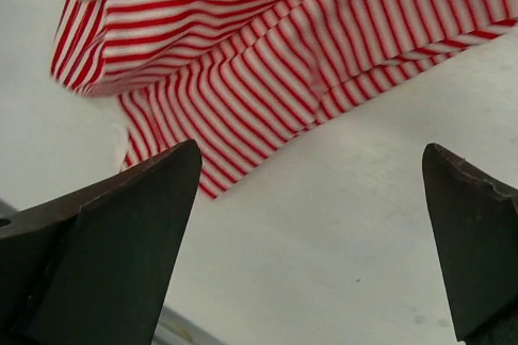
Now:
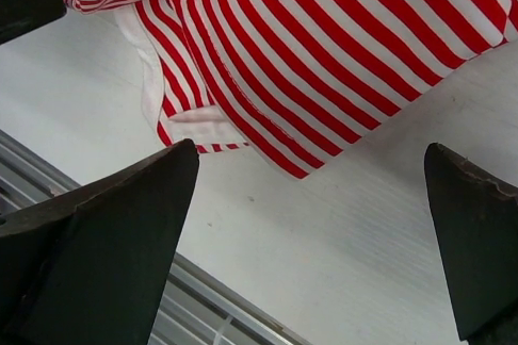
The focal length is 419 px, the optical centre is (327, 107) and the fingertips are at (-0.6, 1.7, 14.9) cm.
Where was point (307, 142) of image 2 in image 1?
[217, 175]
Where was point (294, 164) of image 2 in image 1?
[210, 189]
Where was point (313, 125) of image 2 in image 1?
[220, 164]
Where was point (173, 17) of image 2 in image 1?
[141, 105]
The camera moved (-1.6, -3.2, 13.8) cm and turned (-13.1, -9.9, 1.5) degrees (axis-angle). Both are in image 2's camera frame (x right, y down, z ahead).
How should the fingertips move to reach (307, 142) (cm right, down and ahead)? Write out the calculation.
In image 1: (217, 175)
Lens distortion: small
Corrected for the turn = (217, 175) rotated by (13.1, 9.9, -1.5) degrees = (293, 80)
Parallax in y = 80 − 142 = -62 px
Pixels from centre = 80 − 107 = -27 px
Depth = (focal length × move down − pixels from centre × move ahead) / parallax = (419 × (-3.2) − (-27) × 13.8) / (-62) = (-1340.8 − (-372.6)) / (-62) = -968.2 / (-62) = 15.6 cm
Right of the camera = (x − centre x) × depth / focal length = (307 − 327) × 15.6 / 419 = -0.7 cm
Down from the camera = (y − centre y) × depth / focal length = (142 − 107) × 15.6 / 419 = 1.3 cm
From the fingertips = (right, down, depth) − fingertips = (-0.7, 1.3, 15.6) − (-0.6, 1.7, 14.9) = (-0.1, -0.4, 0.7) cm
Between the fingers? maybe
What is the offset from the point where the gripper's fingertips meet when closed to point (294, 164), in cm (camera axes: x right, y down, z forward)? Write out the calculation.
In image 1: (210, 189)
Lens distortion: small
Corrected for the turn = (210, 189) rotated by (13.1, 9.9, -1.5) degrees = (288, 93)
Parallax in y = 93 − 164 = -71 px
Pixels from centre = 93 − 107 = -14 px
Depth = (focal length × move down − pixels from centre × move ahead) / parallax = (419 × (-3.2) − (-14) × 13.8) / (-71) = (-1340.8 − (-193.2)) / (-71) = -1147.6 / (-71) = 16.2 cm
Right of the camera = (x − centre x) × depth / focal length = (294 − 327) × 16.2 / 419 = -1.3 cm
Down from the camera = (y − centre y) × depth / focal length = (164 − 107) × 16.2 / 419 = 2.2 cm
From the fingertips = (right, down, depth) − fingertips = (-1.3, 2.2, 16.2) − (-0.6, 1.7, 14.9) = (-0.7, 0.5, 1.3) cm
Between the fingers? maybe
